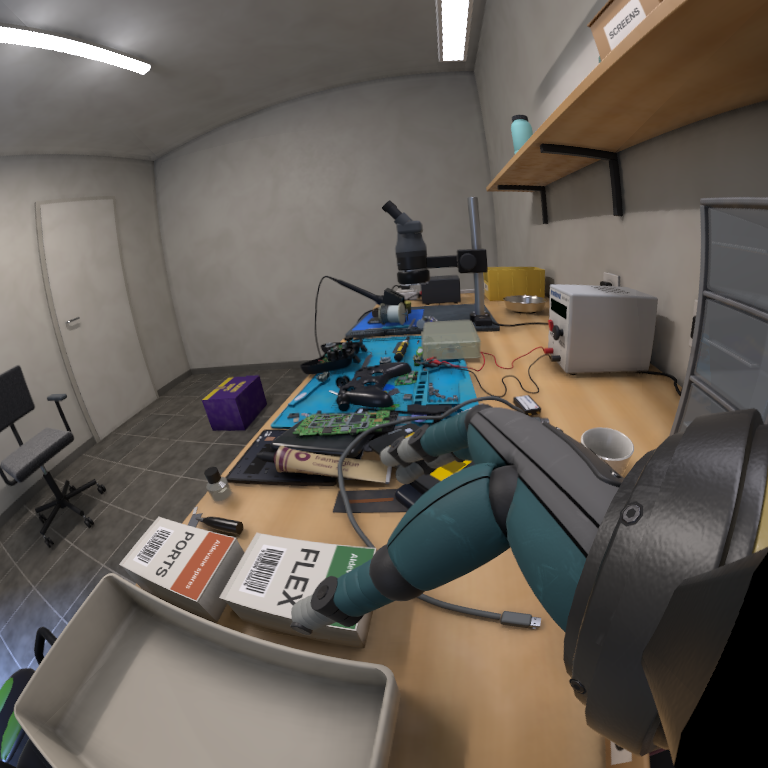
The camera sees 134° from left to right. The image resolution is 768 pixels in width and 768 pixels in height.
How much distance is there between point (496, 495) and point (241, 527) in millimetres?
298

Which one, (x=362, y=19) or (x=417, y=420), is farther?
(x=362, y=19)

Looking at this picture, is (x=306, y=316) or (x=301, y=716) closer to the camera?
(x=301, y=716)

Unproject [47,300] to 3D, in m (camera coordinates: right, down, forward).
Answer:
(-2.551, -0.633, 1.485)

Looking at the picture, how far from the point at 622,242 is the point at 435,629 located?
843 millimetres

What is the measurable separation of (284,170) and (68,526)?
301.8 centimetres

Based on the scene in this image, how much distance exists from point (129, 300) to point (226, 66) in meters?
2.171

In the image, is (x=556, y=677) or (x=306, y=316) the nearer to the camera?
(x=556, y=677)

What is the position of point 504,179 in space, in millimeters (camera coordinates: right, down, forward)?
(431, -731, 961)

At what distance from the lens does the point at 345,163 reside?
2209 millimetres

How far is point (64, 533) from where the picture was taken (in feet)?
3.465

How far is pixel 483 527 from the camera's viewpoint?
6.8 cm

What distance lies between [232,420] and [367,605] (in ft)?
7.067

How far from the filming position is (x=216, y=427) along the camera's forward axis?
2031 mm

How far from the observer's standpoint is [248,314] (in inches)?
113.96

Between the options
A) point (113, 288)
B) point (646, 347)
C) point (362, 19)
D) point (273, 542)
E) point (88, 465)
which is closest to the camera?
point (273, 542)

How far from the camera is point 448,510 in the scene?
0.073m

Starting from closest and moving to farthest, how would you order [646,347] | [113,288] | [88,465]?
[646,347] → [88,465] → [113,288]

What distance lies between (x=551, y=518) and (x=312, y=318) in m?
2.902

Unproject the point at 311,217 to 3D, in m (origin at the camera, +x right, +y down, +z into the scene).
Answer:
(-0.602, -1.382, 2.439)

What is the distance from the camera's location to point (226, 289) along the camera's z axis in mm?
2821

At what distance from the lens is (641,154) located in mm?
407

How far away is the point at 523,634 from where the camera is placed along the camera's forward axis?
166mm
